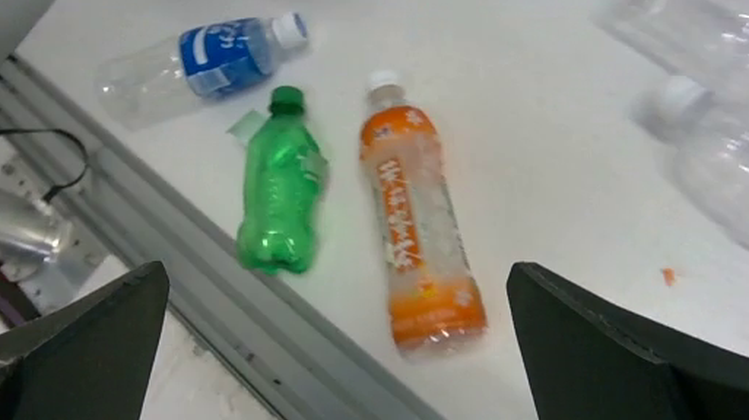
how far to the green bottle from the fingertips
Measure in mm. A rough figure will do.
309 millimetres
